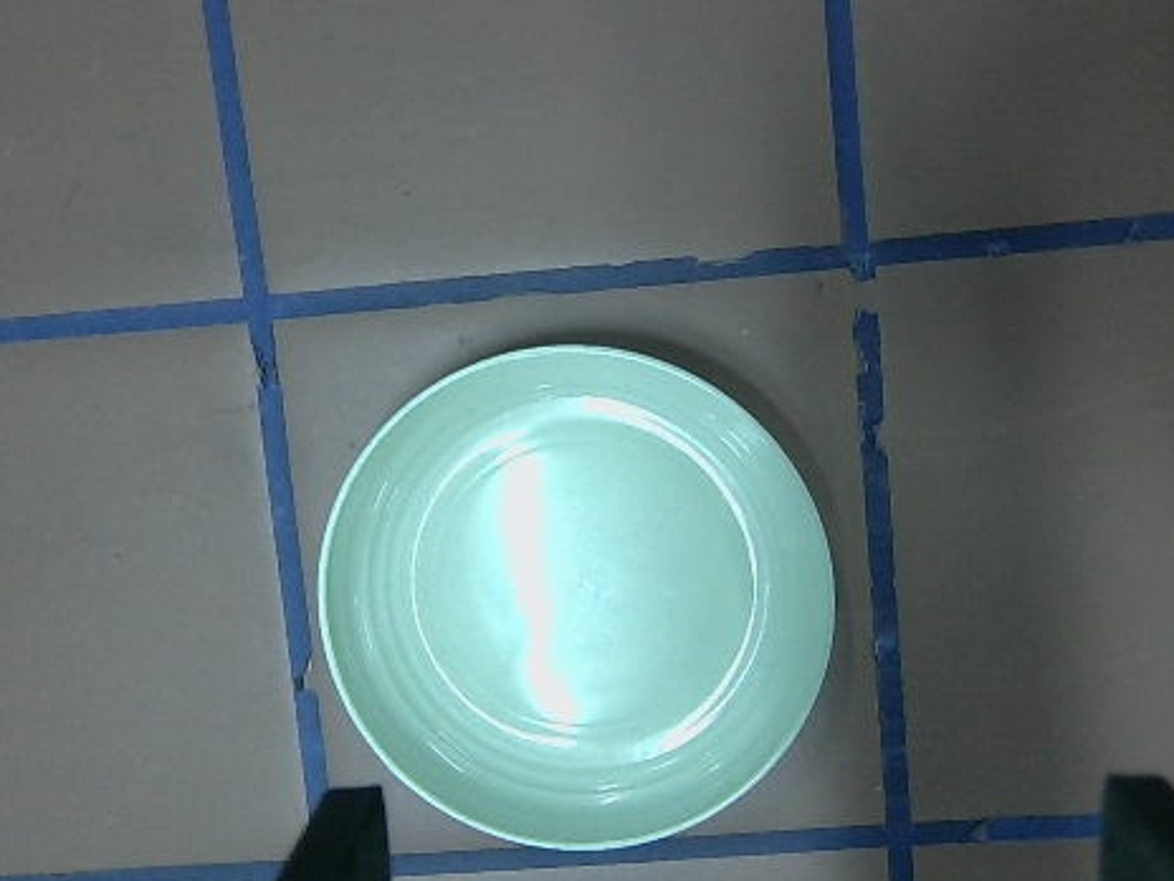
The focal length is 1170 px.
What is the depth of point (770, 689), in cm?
47.1
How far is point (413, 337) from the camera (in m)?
0.473
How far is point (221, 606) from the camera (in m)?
0.490
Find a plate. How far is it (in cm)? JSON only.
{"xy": [578, 575], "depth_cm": 47.8}
